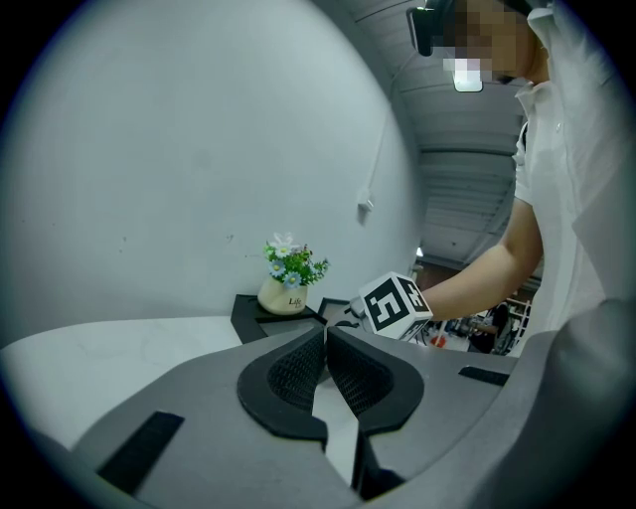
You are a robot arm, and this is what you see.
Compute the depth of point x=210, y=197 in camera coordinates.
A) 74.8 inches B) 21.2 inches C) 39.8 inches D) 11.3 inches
D)
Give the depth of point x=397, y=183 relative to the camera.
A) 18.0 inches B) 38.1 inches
B)
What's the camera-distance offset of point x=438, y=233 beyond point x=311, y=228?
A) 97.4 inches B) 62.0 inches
A)
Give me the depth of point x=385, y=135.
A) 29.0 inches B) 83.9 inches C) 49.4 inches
A)
